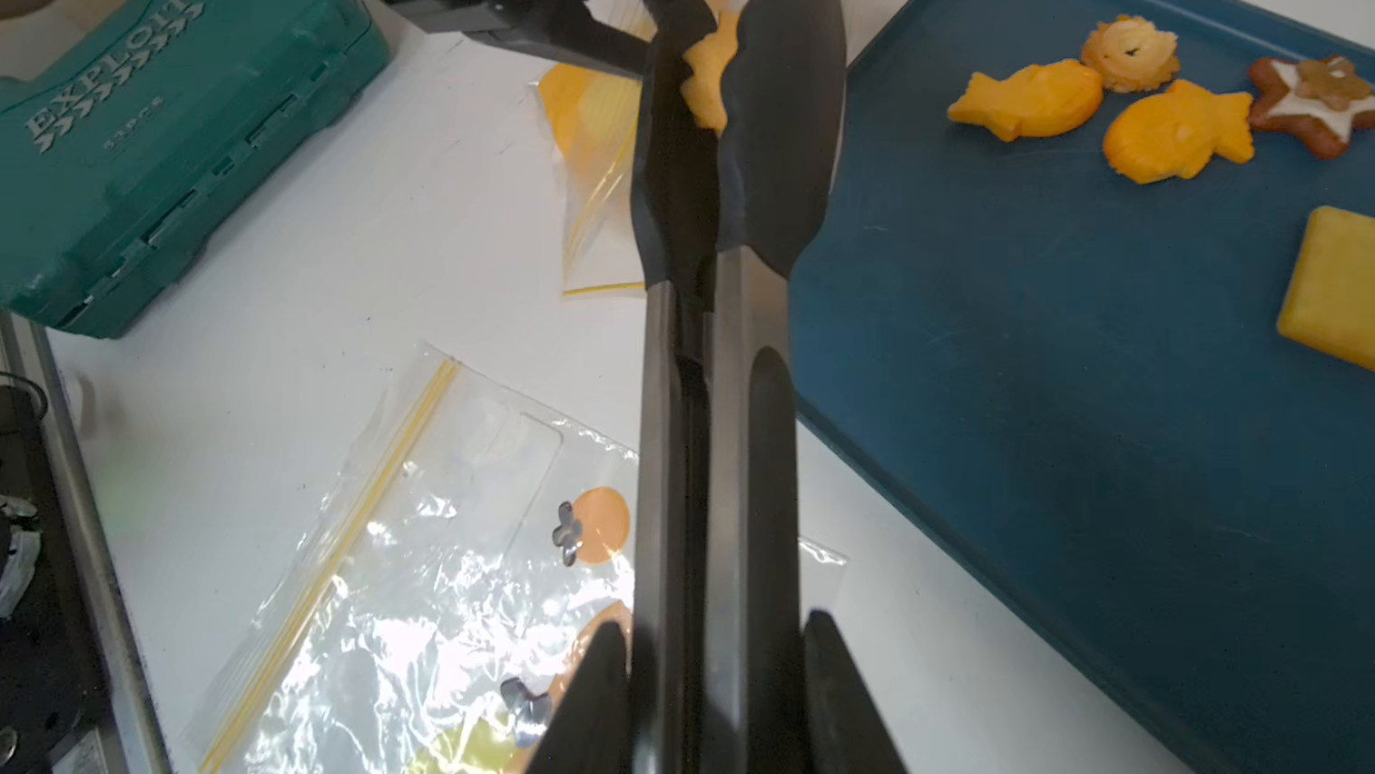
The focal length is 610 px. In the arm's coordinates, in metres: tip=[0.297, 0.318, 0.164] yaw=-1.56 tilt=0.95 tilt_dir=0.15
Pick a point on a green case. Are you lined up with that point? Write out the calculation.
Green case: at (86, 172)
Where the gripper would land if lowered straight down: (705, 656)
Error right in the picture ≈ -0.378 m
Error up in the picture ≈ 0.219 m
Picture right, in the arm's axes = (cos(yaw), sin(yaw)) = (cos(-1.56), sin(-1.56)) = (0.011, -1.000)
Picture up, in the arm's axes = (-sin(yaw), cos(yaw)) = (1.000, 0.011)
Move = error right * picture right + error up * picture up = -0.378 * (0.011, -1.000) + 0.219 * (1.000, 0.011) = (0.215, 0.380) m
Goal = tip + move = (0.297, 0.318) + (0.215, 0.380) = (0.512, 0.698) m
Distance to move = sqrt(0.215^2 + 0.380^2) = 0.437 m
Lined up (within 0.02 m)? 0.437 >= 0.02, so no
